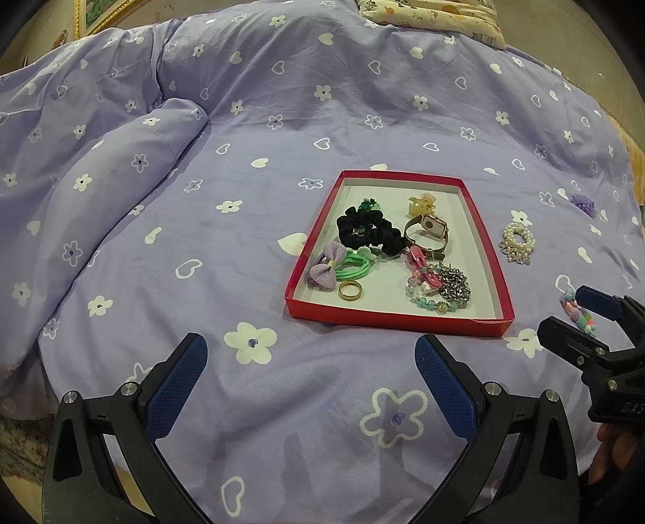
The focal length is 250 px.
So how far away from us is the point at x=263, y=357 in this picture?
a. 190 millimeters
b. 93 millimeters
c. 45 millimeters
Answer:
a
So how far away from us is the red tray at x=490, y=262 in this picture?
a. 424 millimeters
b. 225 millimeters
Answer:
b
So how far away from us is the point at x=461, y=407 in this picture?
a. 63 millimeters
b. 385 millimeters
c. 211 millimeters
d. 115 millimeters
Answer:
a
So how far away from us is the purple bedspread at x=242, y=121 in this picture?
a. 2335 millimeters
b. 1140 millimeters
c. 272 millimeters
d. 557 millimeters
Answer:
d
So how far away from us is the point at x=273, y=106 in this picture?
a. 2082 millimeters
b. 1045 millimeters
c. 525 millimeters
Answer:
c
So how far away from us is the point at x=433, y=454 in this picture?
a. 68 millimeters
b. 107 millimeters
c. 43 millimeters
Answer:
b
